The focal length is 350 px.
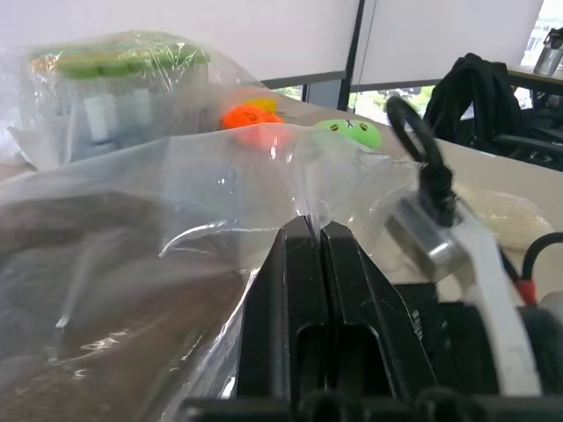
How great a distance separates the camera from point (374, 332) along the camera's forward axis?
5.9cm

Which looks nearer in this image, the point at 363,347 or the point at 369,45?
the point at 363,347

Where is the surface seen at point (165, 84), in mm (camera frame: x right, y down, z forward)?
(-113, -124, 339)

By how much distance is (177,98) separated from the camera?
35.0 cm

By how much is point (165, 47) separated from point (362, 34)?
0.819 m

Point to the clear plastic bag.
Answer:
(221, 168)

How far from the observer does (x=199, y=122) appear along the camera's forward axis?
0.382 metres

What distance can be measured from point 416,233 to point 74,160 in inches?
10.47

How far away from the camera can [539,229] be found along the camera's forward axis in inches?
12.19

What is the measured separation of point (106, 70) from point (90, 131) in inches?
2.30

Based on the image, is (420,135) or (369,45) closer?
(420,135)

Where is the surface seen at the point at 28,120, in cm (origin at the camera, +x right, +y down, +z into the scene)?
(-19.4, -7.0, 26.4)

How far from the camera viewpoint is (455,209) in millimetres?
130

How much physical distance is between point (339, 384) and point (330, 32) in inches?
39.53

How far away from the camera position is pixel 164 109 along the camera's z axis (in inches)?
13.38

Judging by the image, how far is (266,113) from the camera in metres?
0.427

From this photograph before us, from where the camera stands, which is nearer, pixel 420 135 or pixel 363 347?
pixel 363 347

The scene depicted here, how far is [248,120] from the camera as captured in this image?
406mm
